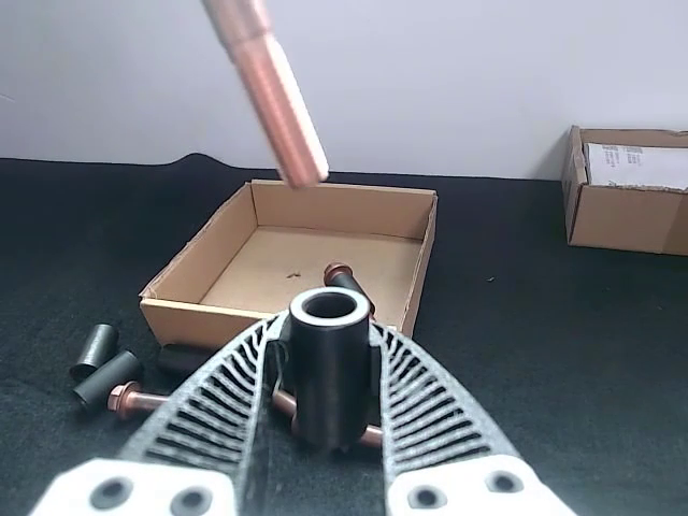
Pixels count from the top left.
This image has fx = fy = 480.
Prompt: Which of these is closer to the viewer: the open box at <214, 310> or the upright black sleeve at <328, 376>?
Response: The upright black sleeve.

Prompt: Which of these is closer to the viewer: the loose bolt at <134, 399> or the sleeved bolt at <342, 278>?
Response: The loose bolt.

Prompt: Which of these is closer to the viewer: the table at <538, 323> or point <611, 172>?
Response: The table at <538, 323>.

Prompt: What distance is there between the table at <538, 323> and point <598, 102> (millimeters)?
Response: 228 mm.

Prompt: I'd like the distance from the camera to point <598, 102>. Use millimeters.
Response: 417 mm.

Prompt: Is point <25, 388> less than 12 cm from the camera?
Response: No.

